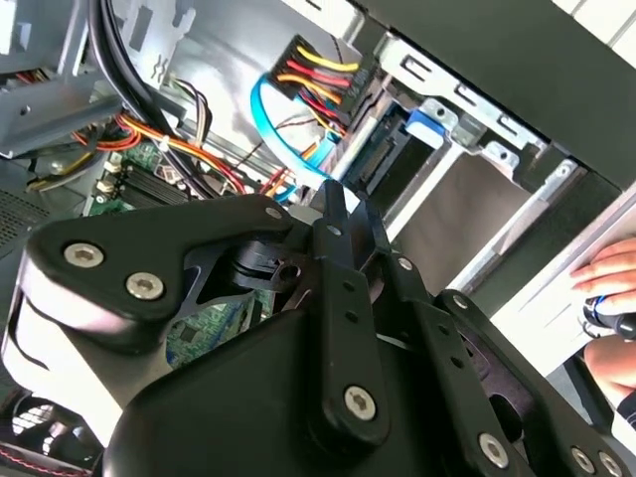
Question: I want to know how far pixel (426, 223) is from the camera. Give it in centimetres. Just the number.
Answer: 31.3

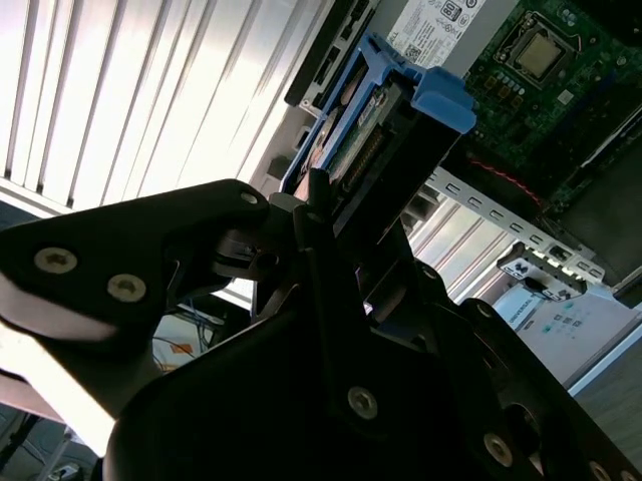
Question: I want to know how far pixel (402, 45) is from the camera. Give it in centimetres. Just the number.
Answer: 26.7

